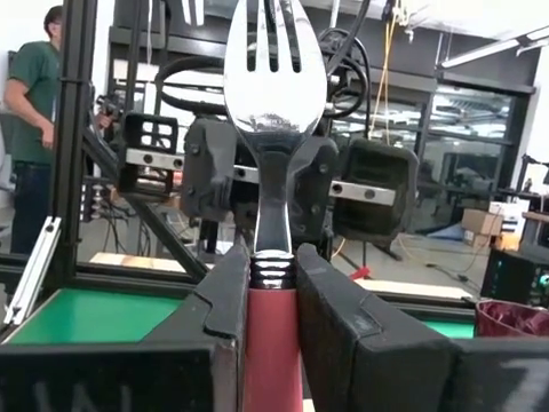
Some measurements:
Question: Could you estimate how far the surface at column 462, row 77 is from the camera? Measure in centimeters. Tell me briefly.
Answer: Close to 468.3 centimetres.

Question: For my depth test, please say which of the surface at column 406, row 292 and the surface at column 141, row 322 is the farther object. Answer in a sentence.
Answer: The surface at column 406, row 292 is deeper.

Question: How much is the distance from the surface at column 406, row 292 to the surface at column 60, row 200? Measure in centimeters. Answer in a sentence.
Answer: I get 59.5 centimetres.

